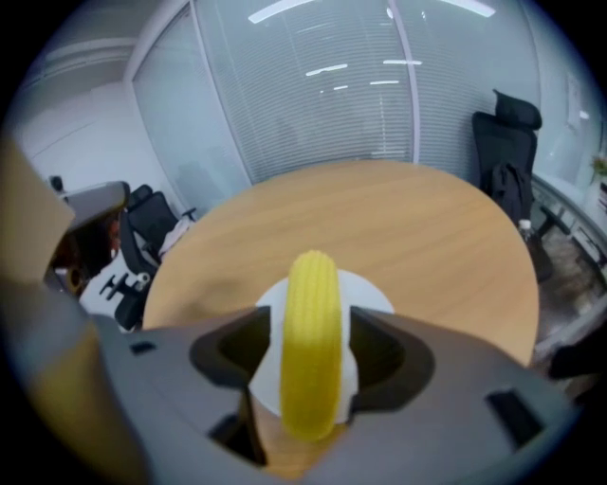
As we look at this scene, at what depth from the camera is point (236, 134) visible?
2.529 feet

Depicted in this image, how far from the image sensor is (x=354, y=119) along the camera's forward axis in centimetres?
58.7

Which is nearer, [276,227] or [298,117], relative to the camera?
[276,227]

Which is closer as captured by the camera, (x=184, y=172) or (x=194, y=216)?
(x=184, y=172)

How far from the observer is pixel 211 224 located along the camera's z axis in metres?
0.471

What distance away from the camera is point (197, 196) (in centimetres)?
125.4

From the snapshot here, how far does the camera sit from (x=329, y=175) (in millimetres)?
555

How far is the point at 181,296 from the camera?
212 mm

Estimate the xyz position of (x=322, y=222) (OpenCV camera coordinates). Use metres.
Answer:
(0.034, -0.034, 0.288)

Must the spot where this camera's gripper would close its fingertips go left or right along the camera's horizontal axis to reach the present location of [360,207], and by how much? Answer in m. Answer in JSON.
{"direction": "right", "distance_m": 0.126}

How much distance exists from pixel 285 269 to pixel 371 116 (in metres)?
0.827

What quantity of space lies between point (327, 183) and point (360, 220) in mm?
276

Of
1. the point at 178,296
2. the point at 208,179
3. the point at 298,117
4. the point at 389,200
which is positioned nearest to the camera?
the point at 178,296

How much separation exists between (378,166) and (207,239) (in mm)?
705

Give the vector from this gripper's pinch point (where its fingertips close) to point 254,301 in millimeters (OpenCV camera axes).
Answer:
(-62, 32, 70)

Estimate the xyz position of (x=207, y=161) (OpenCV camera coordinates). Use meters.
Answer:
(-0.815, -0.638, 0.955)

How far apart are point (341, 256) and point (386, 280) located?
2.77 inches

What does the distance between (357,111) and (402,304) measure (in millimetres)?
844

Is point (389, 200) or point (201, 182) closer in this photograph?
point (389, 200)

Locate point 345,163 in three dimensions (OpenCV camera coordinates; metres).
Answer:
(0.208, -0.398, 0.689)

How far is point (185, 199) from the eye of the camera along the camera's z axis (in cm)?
133.1

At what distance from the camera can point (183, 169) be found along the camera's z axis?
1050 mm

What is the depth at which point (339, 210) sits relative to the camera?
1.016 ft

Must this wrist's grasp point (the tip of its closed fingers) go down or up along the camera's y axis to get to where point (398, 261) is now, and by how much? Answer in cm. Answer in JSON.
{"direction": "up", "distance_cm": 2.3}

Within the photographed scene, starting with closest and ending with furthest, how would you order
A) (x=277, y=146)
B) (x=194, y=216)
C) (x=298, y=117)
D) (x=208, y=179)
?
1. (x=298, y=117)
2. (x=277, y=146)
3. (x=208, y=179)
4. (x=194, y=216)

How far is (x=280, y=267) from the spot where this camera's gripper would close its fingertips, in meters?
0.116

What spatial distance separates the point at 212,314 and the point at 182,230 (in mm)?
1404
